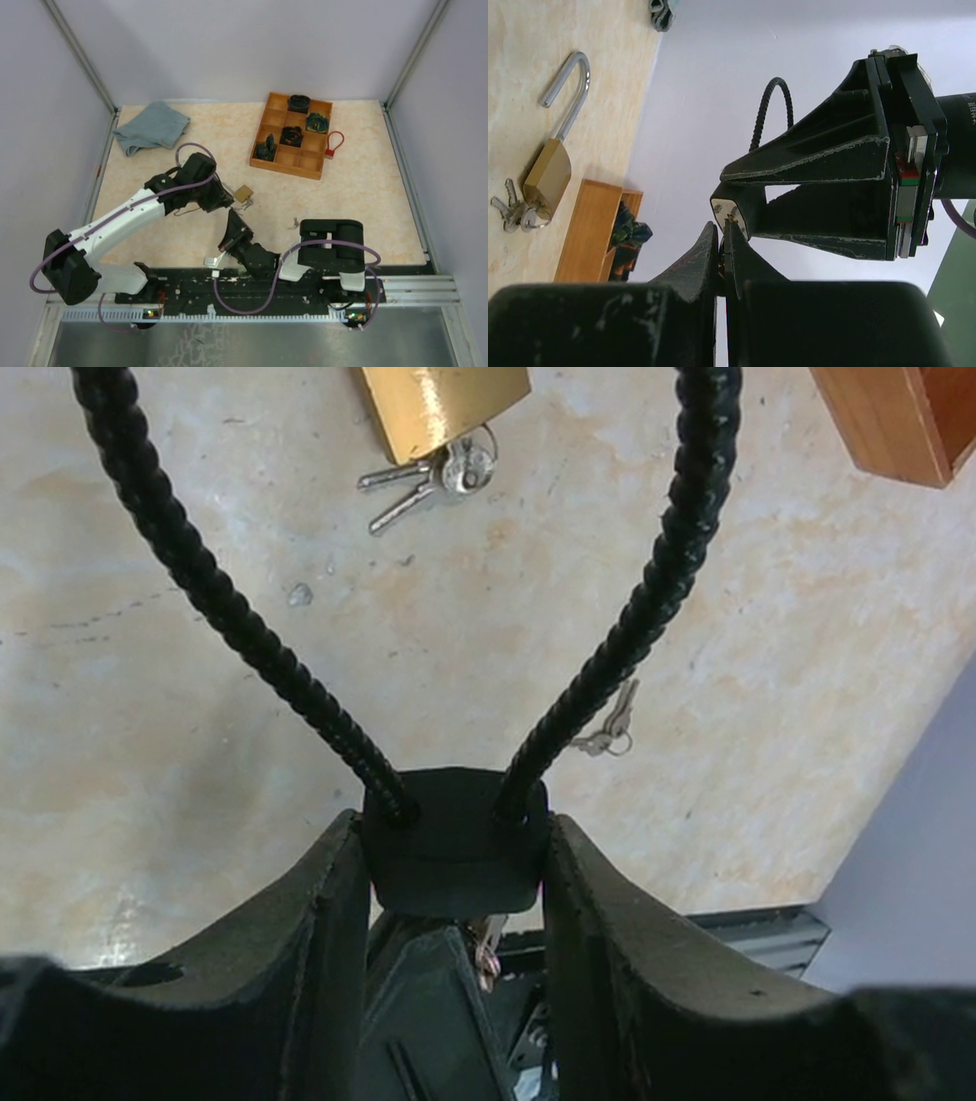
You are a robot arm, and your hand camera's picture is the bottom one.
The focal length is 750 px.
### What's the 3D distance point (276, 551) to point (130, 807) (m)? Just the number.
0.105

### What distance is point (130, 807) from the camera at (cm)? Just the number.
26.0

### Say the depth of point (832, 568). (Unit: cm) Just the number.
44.5

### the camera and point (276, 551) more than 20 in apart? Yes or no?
no

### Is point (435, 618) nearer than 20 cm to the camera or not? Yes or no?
no

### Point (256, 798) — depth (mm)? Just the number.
289

